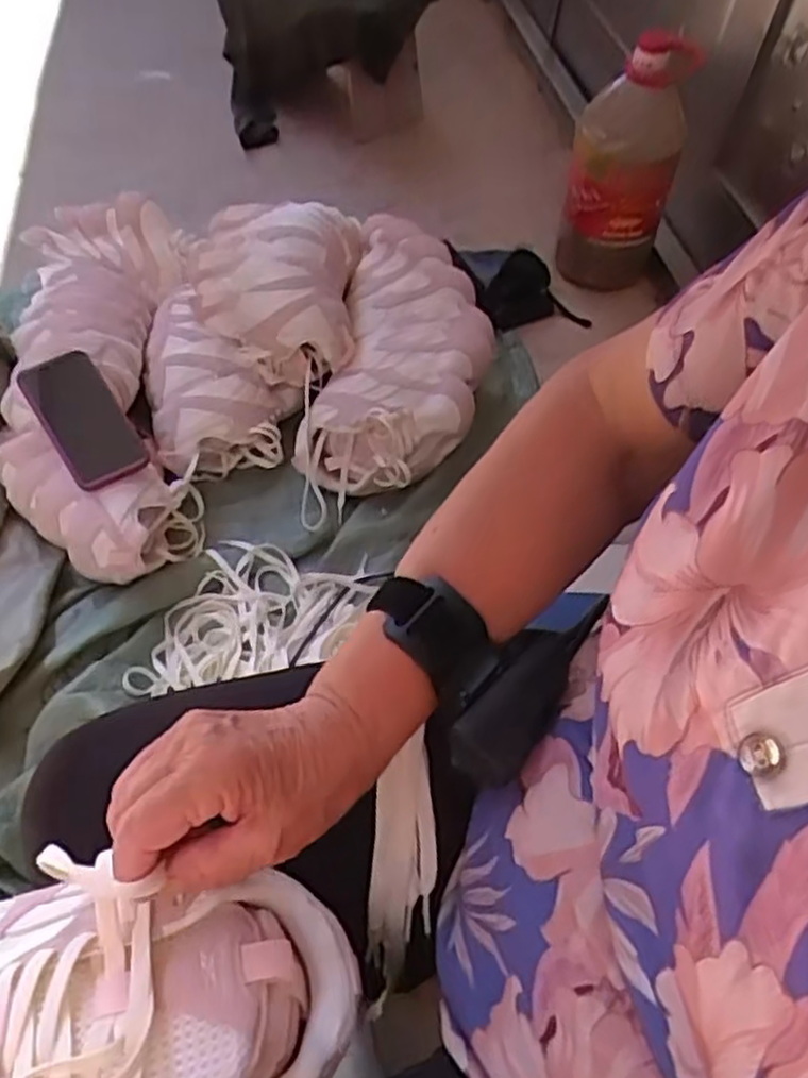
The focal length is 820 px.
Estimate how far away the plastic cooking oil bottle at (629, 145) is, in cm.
125.2
